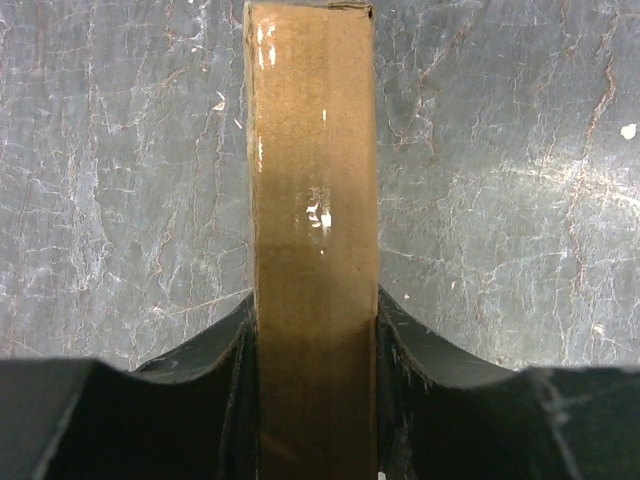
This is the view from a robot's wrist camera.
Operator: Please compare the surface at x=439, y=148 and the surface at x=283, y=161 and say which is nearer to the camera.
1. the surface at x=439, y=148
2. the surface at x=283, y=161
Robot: 2
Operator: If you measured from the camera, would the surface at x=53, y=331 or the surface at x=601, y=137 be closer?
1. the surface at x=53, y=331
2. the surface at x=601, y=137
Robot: 2
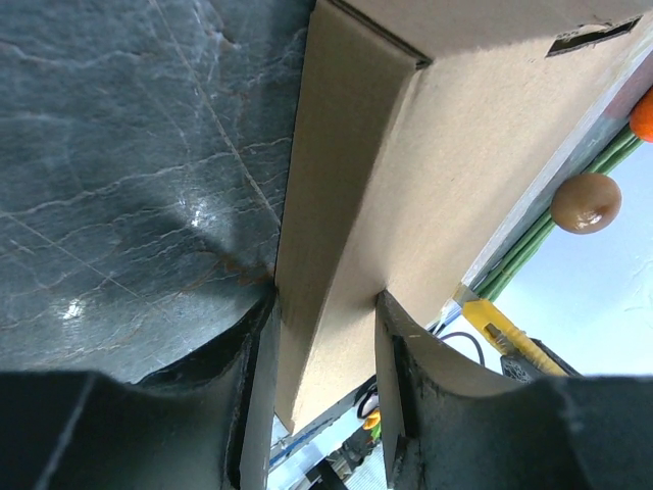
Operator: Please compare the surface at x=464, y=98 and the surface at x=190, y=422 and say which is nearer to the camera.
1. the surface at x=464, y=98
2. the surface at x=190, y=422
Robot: 2
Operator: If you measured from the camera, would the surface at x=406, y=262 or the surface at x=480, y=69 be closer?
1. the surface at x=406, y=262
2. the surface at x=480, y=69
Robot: 2
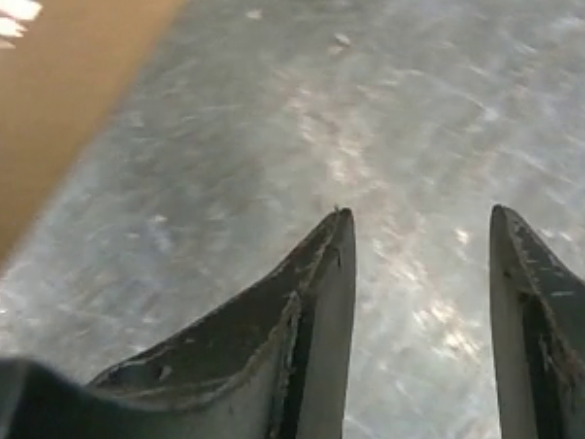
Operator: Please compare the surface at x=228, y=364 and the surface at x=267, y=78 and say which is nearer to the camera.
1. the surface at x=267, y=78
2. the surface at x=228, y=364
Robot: 2
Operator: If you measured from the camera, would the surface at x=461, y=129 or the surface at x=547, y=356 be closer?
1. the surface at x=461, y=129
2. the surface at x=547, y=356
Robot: 2
